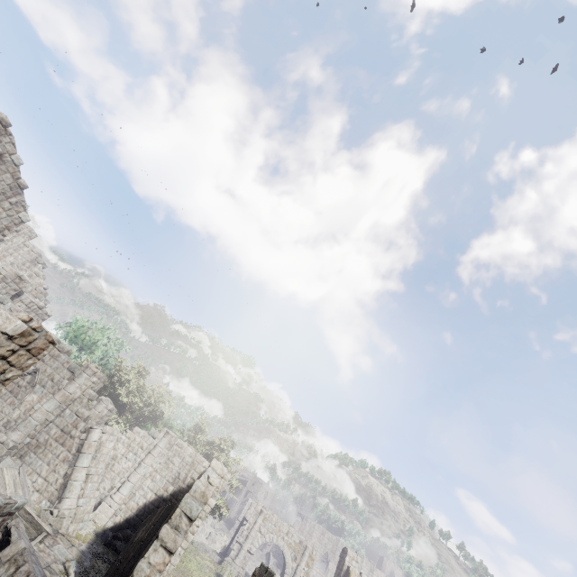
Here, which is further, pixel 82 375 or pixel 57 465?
pixel 82 375

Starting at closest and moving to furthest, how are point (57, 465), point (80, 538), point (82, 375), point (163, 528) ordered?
point (163, 528) → point (80, 538) → point (57, 465) → point (82, 375)

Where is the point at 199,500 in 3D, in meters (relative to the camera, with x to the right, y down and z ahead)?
(-3.14, 7.51, 10.21)

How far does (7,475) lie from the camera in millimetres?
12477

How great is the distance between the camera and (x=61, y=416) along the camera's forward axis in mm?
16594

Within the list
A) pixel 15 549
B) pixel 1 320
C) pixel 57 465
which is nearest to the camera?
pixel 1 320

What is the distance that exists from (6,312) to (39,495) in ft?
51.3

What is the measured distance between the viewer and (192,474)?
2031 centimetres

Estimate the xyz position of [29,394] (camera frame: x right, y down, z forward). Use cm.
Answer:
(-1516, 620, 1688)

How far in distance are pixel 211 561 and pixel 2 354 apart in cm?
3356

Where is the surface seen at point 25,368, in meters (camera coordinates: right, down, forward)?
(-5.33, 1.62, 5.86)

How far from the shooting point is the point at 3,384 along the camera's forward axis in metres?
5.60

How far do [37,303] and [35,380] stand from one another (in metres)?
9.14

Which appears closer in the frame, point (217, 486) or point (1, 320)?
point (1, 320)

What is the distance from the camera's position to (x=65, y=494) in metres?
14.4

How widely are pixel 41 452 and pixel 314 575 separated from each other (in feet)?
193

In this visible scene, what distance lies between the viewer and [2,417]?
1605 centimetres

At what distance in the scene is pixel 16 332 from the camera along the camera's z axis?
5.24 metres

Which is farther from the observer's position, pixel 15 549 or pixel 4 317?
pixel 15 549

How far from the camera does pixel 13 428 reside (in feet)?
51.3

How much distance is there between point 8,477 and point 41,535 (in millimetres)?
2964

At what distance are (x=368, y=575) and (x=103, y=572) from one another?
59936 millimetres

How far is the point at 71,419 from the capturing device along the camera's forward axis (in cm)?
1659
